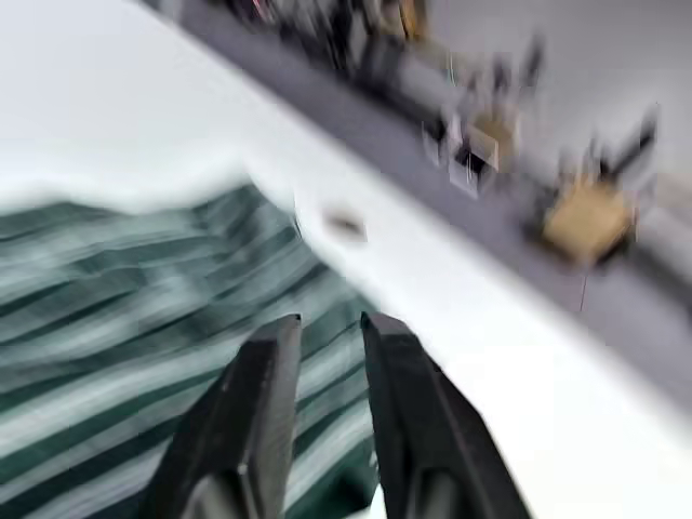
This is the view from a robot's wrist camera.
1. Based on this photo, what's the distance between point <185, 342> and point <54, 344>?
Options: 2.5 inches | 3.8 inches
2.5 inches
2. Based on this photo, what's the distance between point <316, 209> and point <165, 304>?
Options: 3.2 inches | 6.8 inches | 1.5 inches | 0.7 inches
6.8 inches
3. Based on this photo, what's the distance between point <39, 266> and point <276, 213>?
Options: 6.7 inches | 10.6 inches
6.7 inches
4. If I'm looking through this camera, how far away is point <39, 266>?
Options: 7.7 inches | 3.8 inches
7.7 inches
5. What depth would a depth sensor at the camera report for point <165, 304>?
Options: 17.4 inches | 35.9 inches | 74.3 inches | 8.4 inches
8.4 inches
